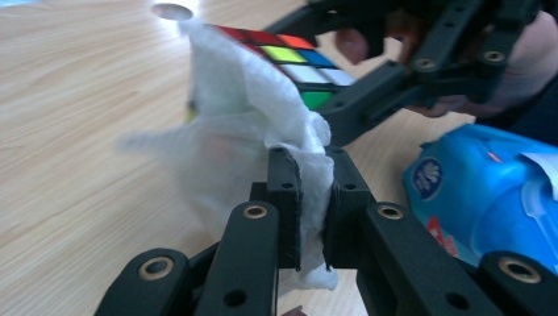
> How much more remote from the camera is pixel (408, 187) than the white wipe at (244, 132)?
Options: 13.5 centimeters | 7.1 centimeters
13.5 centimeters
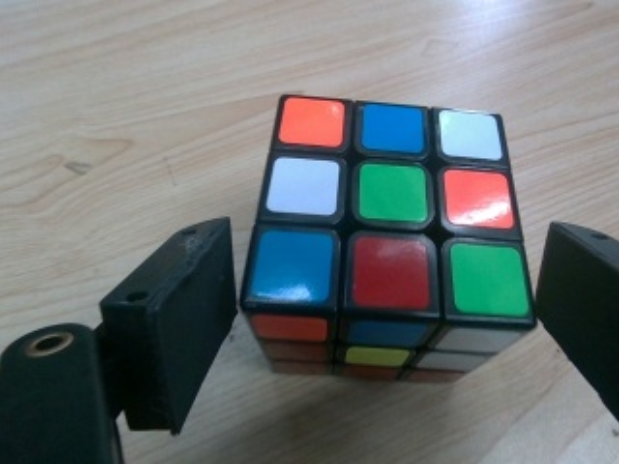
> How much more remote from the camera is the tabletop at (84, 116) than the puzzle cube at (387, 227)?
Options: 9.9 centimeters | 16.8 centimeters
9.9 centimeters
